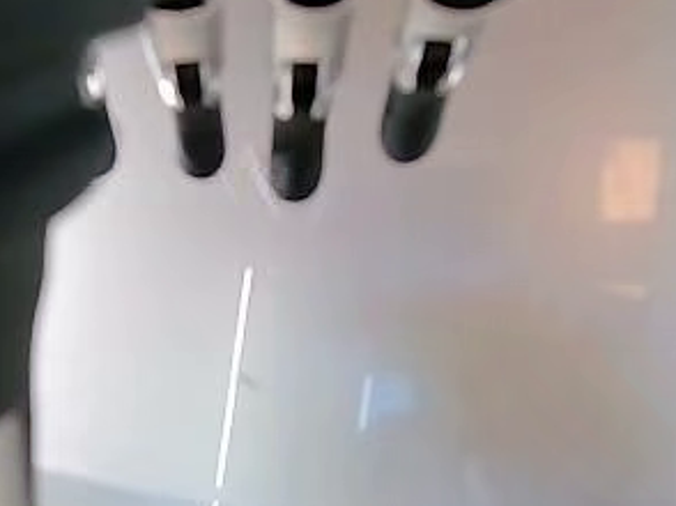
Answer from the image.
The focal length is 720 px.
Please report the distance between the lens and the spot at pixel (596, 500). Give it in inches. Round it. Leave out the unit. 13
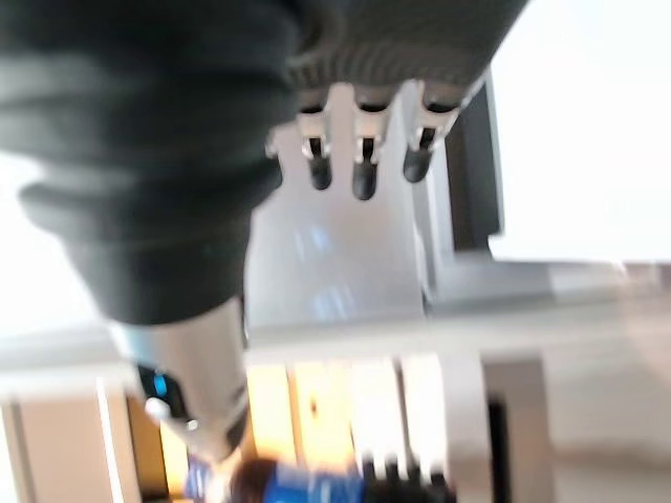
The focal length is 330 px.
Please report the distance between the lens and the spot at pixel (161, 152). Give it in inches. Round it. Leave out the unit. 2
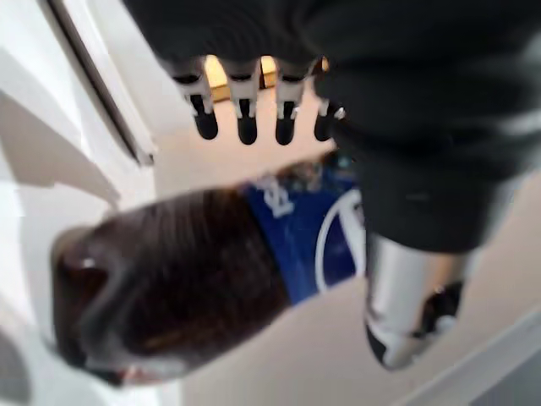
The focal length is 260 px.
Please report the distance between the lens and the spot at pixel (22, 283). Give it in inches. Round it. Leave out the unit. 3
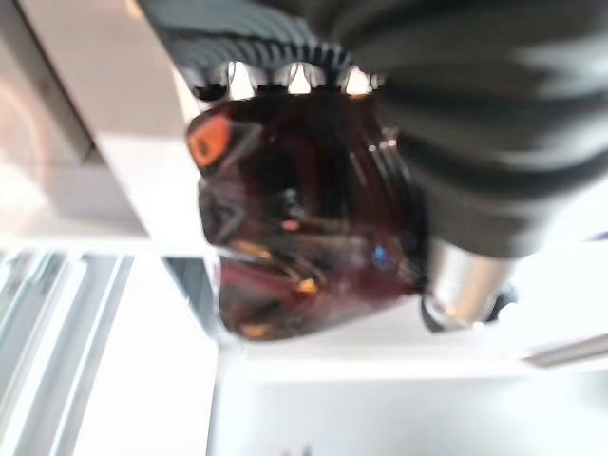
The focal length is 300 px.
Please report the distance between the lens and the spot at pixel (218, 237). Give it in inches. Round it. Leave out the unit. 4
